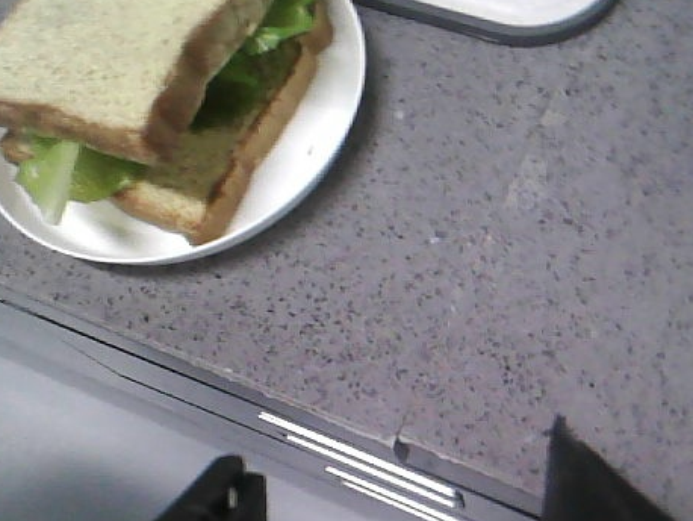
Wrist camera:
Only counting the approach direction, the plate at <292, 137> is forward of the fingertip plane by 0.25 metres.
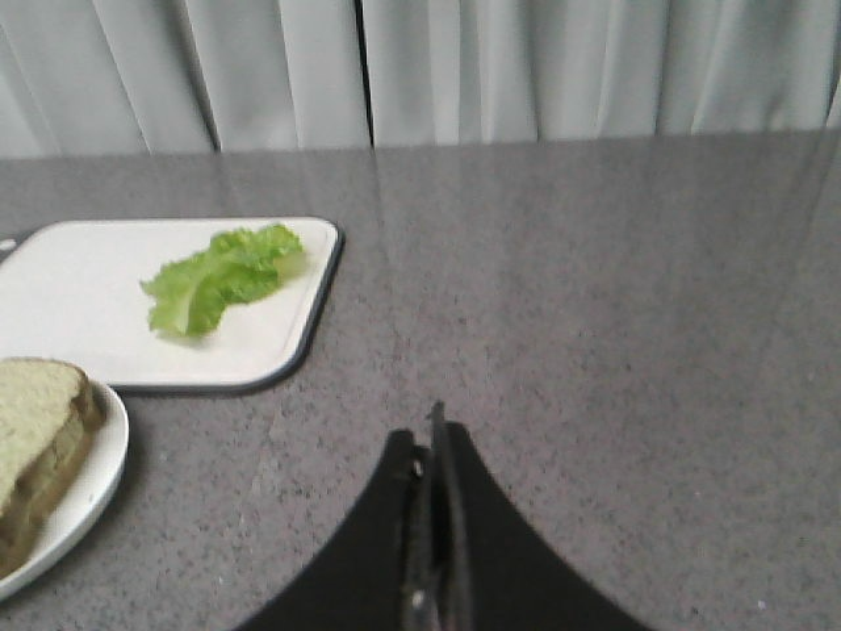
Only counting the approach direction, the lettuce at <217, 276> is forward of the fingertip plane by 0.40 metres.
